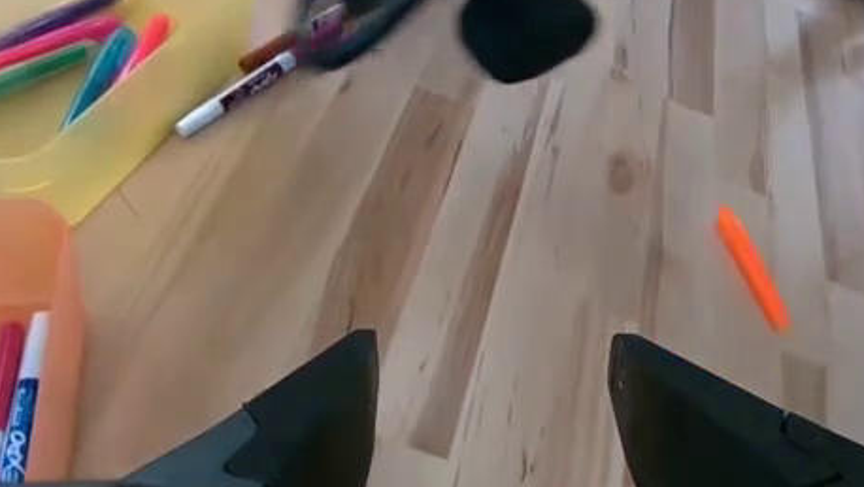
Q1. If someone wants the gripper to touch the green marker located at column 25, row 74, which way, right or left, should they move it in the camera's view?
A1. Left

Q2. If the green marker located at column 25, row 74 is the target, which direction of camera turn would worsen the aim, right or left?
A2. Right

